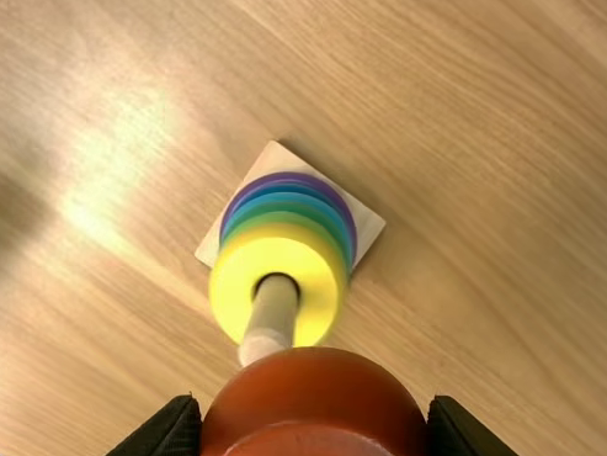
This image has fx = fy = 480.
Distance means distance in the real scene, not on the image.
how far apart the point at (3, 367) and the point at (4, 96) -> roughly 17.8 cm
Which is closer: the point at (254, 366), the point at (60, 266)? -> the point at (254, 366)
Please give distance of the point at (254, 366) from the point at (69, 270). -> roughly 26.3 cm
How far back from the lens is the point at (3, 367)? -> roughly 32.2 cm
